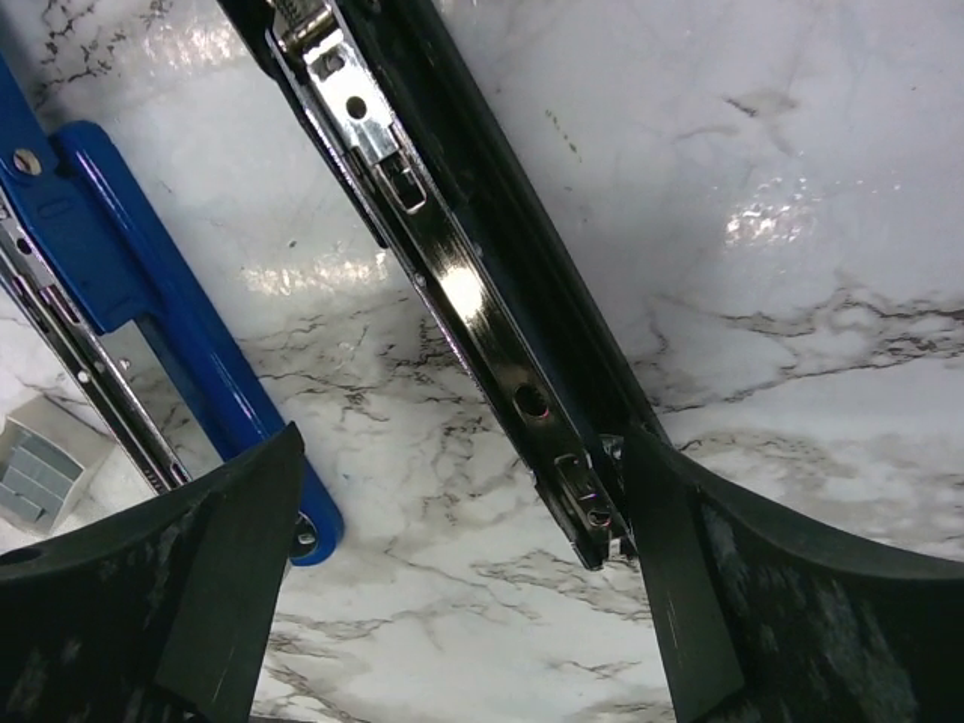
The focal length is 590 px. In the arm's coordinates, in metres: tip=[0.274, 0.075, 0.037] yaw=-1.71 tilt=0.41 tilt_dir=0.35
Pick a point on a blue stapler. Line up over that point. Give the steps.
Blue stapler: at (92, 264)
Where the gripper would land: (481, 392)
Gap right in the image ≈ -0.093 m
Gap up in the image ≈ 0.042 m
Image right, in the arm's axes = (cos(yaw), sin(yaw)) = (cos(-1.71), sin(-1.71)) = (-0.139, -0.990)
Image up, in the arm's axes = (-sin(yaw), cos(yaw)) = (0.990, -0.139)
Move = gap right · image right + gap up · image up = -0.093 · (-0.139, -0.990) + 0.042 · (0.990, -0.139) = (0.055, 0.086) m
Target = tip + move = (0.274, 0.075) + (0.055, 0.086) = (0.329, 0.161) m
Distance to move = √(0.055² + 0.086²) = 0.102 m
Lined up already (within 0.02 m)? 0.102 ≥ 0.02, so no
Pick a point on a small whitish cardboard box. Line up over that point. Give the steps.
Small whitish cardboard box: at (51, 455)
Where the gripper would land: (481, 392)
Gap right in the image ≈ -0.151 m
Gap up in the image ≈ -0.036 m
Image right, in the arm's axes = (cos(yaw), sin(yaw)) = (cos(-1.71), sin(-1.71)) = (-0.139, -0.990)
Image up, in the arm's axes = (-sin(yaw), cos(yaw)) = (0.990, -0.139)
Move = gap right · image right + gap up · image up = -0.151 · (-0.139, -0.990) + (-0.036) · (0.990, -0.139) = (-0.015, 0.154) m
Target = tip + move = (0.274, 0.075) + (-0.015, 0.154) = (0.259, 0.229) m
Distance to move = √((-0.015)² + 0.154²) = 0.155 m
Lined up already (within 0.02 m)? 0.155 ≥ 0.02, so no
